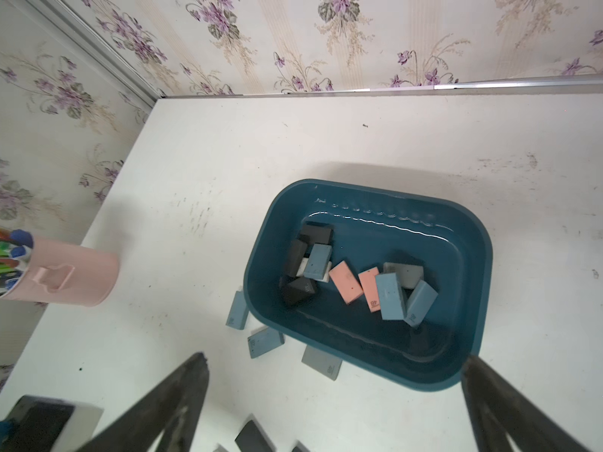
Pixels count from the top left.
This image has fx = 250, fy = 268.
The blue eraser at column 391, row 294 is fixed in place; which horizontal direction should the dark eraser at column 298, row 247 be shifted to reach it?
right
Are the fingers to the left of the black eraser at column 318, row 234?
nope
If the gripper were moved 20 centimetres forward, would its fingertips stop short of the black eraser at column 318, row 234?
yep
